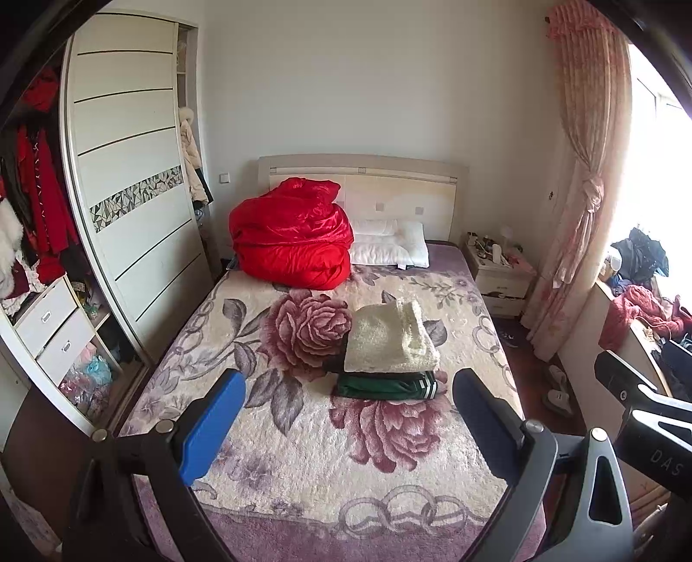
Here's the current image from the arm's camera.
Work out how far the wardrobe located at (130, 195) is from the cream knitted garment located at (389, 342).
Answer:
about 54.6 in
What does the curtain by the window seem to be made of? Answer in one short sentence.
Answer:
The curtain seems to be made of fabric.
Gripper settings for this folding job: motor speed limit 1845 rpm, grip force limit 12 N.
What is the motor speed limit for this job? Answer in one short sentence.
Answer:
The motor speed limit is 1845 rpm.
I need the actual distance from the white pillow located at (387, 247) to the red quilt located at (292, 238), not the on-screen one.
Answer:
about 19.3 in
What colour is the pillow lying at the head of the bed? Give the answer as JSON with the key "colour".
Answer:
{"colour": "white"}
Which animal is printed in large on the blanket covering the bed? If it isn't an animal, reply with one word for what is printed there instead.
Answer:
Flowers
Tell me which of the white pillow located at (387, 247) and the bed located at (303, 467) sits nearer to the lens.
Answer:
the bed
